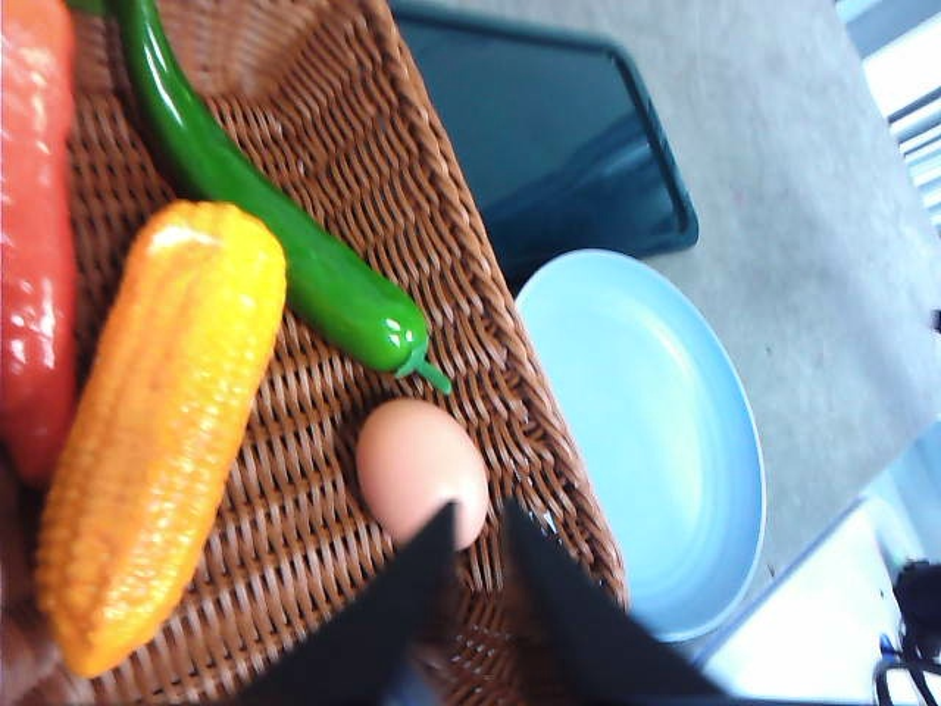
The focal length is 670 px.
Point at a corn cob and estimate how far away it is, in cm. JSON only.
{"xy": [162, 427], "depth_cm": 17.7}
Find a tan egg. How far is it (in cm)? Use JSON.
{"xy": [422, 471], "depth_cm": 23.1}
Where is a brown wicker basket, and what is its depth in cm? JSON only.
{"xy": [368, 177], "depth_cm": 27.6}
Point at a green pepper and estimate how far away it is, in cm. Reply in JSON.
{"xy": [294, 250], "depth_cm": 24.0}
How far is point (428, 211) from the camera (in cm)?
26.6
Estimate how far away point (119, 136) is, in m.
0.240
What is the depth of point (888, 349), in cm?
64.2
